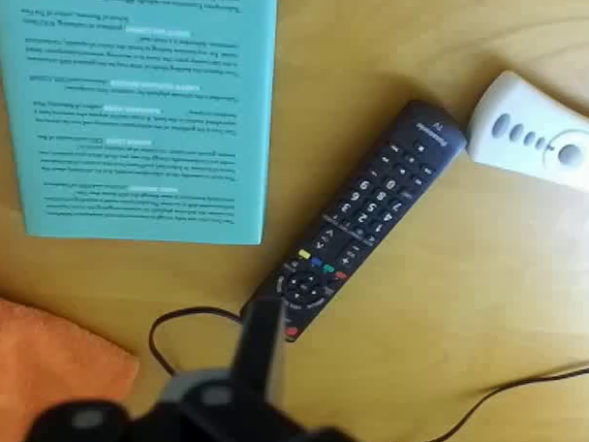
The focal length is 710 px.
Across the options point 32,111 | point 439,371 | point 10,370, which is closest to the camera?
point 32,111

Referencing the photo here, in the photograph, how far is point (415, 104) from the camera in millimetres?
464

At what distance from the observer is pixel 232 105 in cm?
45.0

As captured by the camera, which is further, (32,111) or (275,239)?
(275,239)

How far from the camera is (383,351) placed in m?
0.58

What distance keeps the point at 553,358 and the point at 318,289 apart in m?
0.23

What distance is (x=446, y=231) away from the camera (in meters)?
0.53

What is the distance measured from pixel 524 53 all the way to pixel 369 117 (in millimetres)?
110

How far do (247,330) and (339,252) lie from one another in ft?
1.21

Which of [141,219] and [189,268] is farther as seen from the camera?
[189,268]

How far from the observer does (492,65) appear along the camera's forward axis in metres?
0.47

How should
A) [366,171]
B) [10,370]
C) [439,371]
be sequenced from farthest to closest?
[439,371]
[10,370]
[366,171]

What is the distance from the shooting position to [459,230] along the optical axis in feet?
1.73

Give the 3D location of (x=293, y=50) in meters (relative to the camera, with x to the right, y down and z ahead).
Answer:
(0.000, -0.109, 0.460)

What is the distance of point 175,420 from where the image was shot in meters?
0.11

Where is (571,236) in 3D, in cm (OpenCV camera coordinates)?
(21.3, 1.2, 53.4)

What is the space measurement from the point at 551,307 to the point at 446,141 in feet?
0.64

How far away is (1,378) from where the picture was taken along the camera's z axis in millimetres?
503

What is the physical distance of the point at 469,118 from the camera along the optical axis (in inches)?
18.85

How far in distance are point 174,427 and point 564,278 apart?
499mm

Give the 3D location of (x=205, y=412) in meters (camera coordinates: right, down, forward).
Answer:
(-0.014, 0.030, 0.110)

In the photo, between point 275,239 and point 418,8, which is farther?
point 275,239

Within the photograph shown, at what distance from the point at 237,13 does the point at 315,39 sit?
5.8 cm
